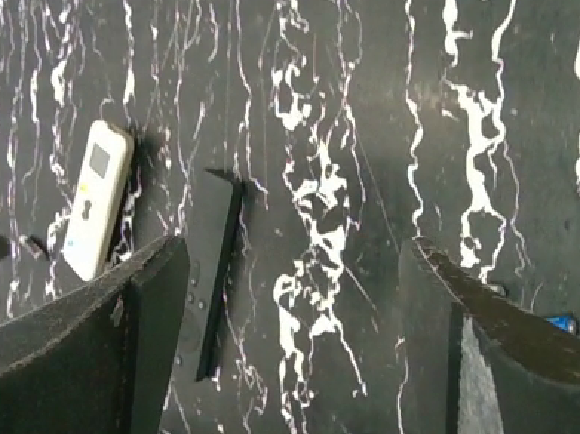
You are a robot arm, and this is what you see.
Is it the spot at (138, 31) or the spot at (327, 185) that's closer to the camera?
the spot at (327, 185)
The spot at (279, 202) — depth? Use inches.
16.3 inches
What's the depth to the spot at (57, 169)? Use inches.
24.7 inches
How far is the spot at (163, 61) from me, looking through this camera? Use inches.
19.5 inches
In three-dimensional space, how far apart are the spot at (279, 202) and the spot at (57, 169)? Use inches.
12.0 inches
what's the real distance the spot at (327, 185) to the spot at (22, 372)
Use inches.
12.5 inches
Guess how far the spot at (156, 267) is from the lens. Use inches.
4.8 inches
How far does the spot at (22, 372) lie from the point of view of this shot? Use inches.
2.9 inches
